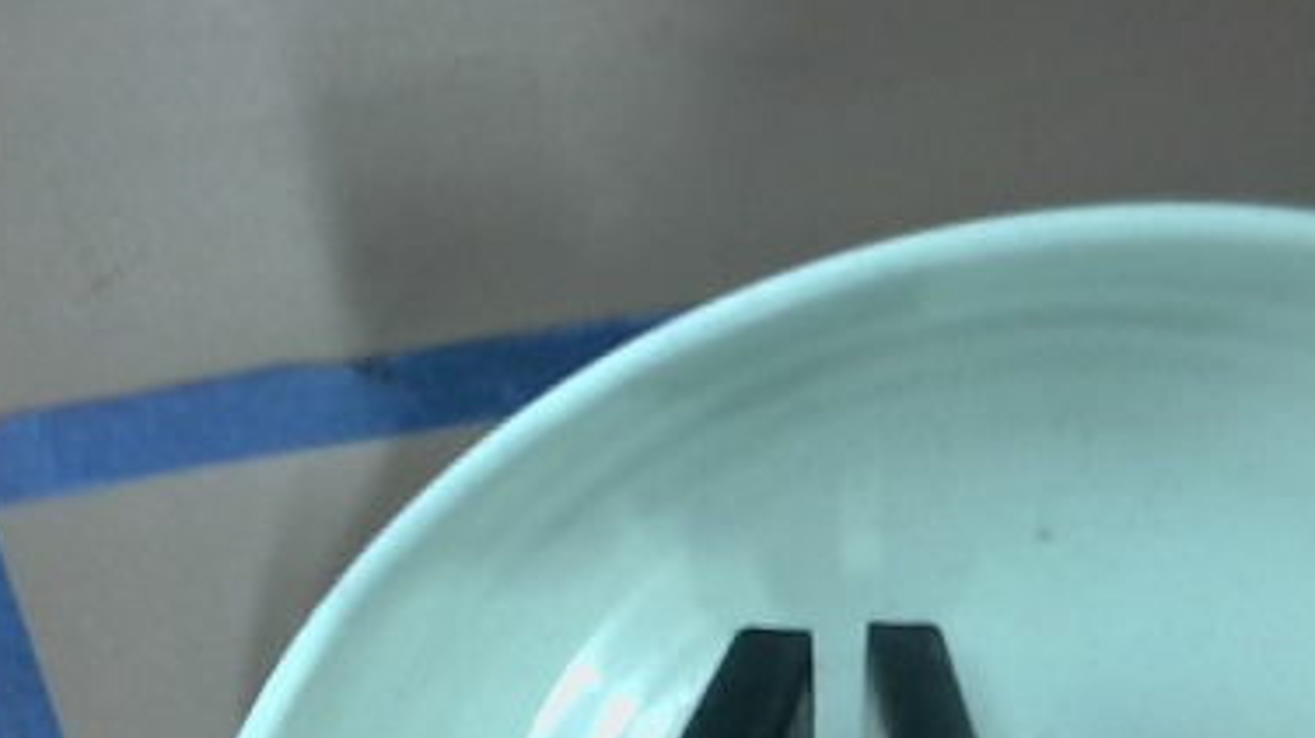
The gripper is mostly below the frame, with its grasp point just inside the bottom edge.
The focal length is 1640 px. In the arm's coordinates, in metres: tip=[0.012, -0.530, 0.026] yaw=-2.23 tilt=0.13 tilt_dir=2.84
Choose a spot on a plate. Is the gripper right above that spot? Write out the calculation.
Plate: pixel (1302, 522)
Spot straight below the gripper: (824, 720)
Offset right in the image ≈ 0.055 m
Offset up in the image ≈ 0.009 m
Image right, in the arm's axes = (cos(yaw), sin(yaw)) = (cos(-2.23), sin(-2.23)) = (-0.612, -0.790)
Image up, in the arm's axes = (-sin(yaw), cos(yaw)) = (0.790, -0.612)
Move = offset right × image right + offset up × image up = 0.055 × (-0.612, -0.790) + 0.009 × (0.790, -0.612) = (-0.027, -0.049) m
Goal = tip + move = (0.012, -0.530) + (-0.027, -0.049) = (-0.015, -0.579) m
Distance to move = √((-0.027)² + (-0.049)²) = 0.056 m
Lined up (within 0.02 m)? 0.056 ≥ 0.02, so no
